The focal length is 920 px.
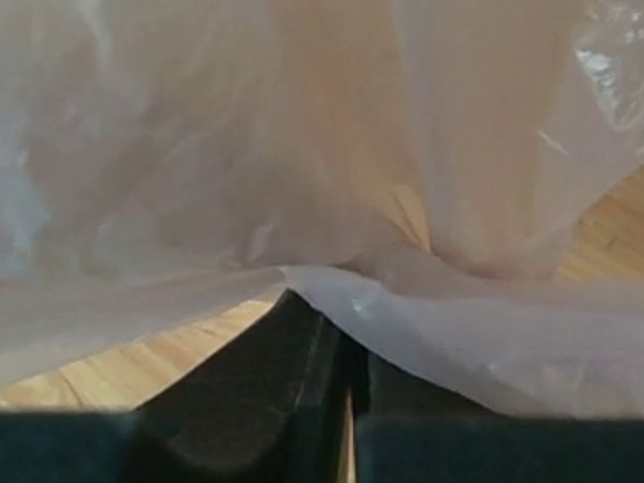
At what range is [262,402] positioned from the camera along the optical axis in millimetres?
85

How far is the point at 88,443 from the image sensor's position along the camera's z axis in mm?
35

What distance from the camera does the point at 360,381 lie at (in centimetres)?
9.5

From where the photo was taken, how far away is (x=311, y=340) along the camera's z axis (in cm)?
10.1

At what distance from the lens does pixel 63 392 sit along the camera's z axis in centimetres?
39.8

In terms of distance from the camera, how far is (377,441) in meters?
0.034

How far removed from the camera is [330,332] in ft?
0.341
